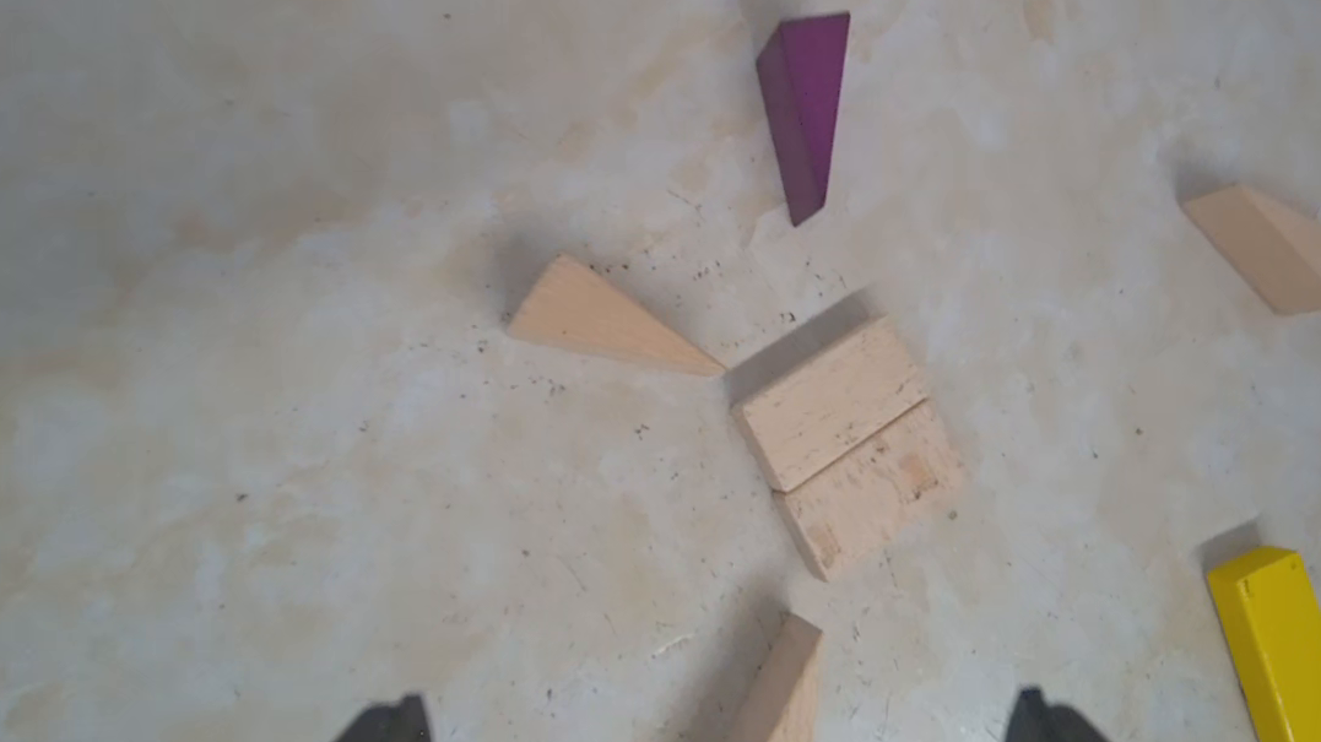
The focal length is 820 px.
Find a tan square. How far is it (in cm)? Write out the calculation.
Pixel: (845, 444)
Endpoints: (755, 453), (909, 352)
Size in the image = √((909 - 755)² + (453 - 352)²) = 184 px
Physical size ≈ 5.9 cm
Distance from the camera = focal length · physical size / size in the image = 820 · 5.9 / 184 = 26.3 cm
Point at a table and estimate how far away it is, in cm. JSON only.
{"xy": [63, 503], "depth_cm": 22.0}
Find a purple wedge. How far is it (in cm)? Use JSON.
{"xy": [808, 107], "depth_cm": 25.7}
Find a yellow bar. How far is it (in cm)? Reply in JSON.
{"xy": [1299, 696], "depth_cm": 27.8}
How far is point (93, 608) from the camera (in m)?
0.218
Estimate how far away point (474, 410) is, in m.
0.247
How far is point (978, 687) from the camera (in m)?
0.268
